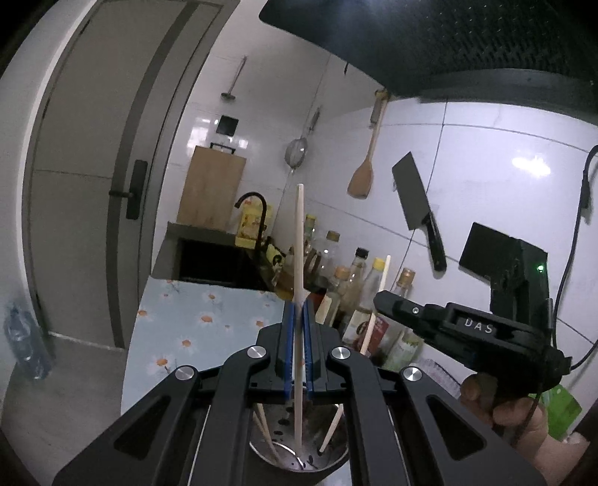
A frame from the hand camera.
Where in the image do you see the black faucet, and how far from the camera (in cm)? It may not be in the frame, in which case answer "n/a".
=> x=264, y=211, 99 cm
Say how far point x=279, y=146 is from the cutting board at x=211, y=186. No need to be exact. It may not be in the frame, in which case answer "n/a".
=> 38 cm
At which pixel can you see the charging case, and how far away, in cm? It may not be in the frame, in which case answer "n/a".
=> n/a
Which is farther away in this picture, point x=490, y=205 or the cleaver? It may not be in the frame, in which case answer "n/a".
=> The cleaver
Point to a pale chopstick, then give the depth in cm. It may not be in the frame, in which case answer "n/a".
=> x=299, y=239, 13 cm
